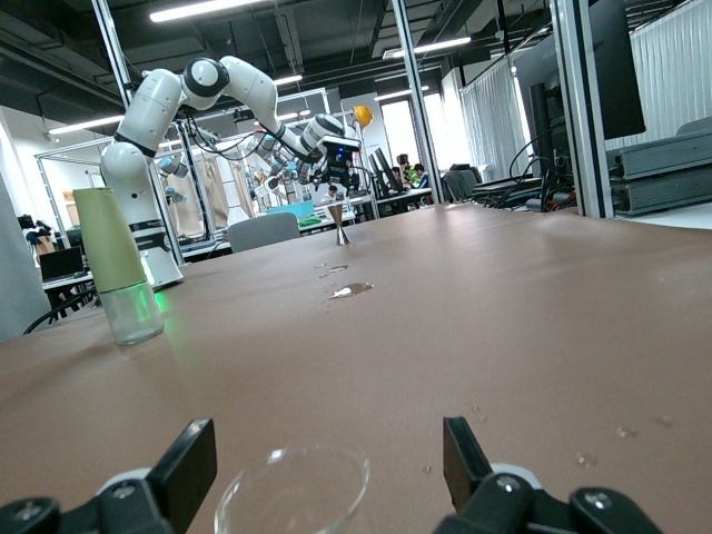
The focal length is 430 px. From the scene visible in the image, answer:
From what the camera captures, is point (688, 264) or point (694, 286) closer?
point (694, 286)

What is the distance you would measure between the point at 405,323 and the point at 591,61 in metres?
0.538

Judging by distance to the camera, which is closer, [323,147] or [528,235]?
[528,235]

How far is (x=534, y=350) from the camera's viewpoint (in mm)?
324

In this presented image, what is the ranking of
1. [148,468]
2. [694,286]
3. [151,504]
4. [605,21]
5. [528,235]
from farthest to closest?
[605,21], [528,235], [694,286], [148,468], [151,504]

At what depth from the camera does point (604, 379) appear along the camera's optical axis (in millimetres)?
264

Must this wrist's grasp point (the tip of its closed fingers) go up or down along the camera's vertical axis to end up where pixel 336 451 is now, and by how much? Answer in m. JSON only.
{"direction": "down", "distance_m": 0.049}

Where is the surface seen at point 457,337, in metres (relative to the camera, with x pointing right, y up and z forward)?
(0.088, -0.061, 0.383)

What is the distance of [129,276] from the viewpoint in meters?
0.631

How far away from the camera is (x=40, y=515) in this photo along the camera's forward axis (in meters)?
0.096

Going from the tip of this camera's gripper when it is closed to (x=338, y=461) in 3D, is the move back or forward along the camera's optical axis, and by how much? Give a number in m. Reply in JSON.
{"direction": "forward", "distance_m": 0.082}

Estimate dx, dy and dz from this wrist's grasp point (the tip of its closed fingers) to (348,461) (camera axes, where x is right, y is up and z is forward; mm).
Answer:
(5, -49, 79)

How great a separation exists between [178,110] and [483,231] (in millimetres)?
932

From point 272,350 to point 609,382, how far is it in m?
0.322

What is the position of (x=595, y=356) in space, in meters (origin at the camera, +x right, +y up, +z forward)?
(0.163, -0.060, 0.294)

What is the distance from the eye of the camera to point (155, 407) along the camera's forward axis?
382 mm

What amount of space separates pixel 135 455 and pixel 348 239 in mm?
1070

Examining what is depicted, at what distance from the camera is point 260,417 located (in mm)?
320

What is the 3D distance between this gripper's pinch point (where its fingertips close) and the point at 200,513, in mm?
119

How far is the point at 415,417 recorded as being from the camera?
0.892 feet

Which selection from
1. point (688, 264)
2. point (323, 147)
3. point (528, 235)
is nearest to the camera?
point (688, 264)

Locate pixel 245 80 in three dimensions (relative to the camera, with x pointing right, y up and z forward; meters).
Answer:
(-0.327, 0.544, 1.238)

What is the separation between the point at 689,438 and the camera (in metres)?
0.200

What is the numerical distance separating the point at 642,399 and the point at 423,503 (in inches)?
5.39

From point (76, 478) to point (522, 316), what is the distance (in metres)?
0.372

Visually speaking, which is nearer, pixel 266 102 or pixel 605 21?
pixel 605 21

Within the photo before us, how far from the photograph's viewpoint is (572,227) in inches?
27.67
